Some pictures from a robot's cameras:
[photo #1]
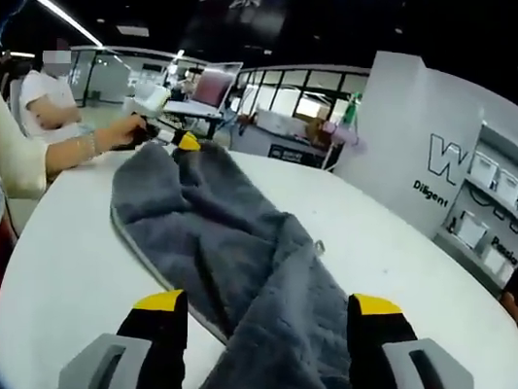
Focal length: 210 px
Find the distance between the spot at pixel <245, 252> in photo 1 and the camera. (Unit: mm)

260 millimetres

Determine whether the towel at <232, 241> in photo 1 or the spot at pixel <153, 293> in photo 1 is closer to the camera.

the spot at pixel <153, 293> in photo 1

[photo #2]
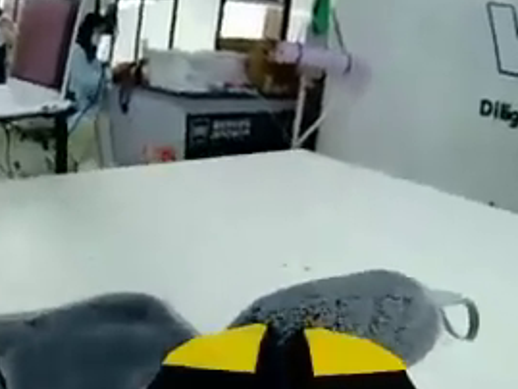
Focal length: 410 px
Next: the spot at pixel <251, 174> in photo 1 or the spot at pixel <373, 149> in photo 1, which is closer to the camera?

the spot at pixel <251, 174> in photo 1

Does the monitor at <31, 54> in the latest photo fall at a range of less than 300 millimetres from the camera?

no

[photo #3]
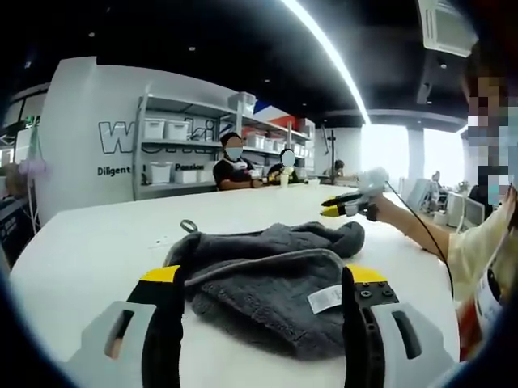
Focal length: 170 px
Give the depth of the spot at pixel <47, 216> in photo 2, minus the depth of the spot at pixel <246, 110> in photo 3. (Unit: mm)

-2195 millimetres

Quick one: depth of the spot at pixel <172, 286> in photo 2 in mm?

453 millimetres

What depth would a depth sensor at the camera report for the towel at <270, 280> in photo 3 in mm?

177 millimetres

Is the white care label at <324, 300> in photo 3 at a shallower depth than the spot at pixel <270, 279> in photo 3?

yes

